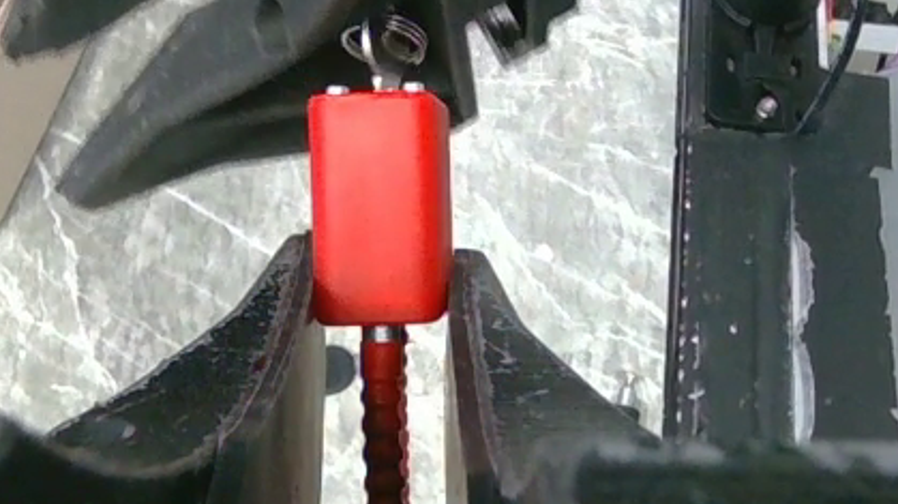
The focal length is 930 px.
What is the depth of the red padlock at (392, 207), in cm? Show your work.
Real size ≈ 1.8 cm
Opposite edges: (311, 209), (448, 206)
Size in the image = √((448 - 311)² + (209 - 206)²) = 137 px
Depth = focal length × real size / size in the image = 930 × 1.8 / 137 = 12.2 cm
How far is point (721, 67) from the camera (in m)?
0.58
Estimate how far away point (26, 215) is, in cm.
56.8
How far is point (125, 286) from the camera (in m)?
0.54
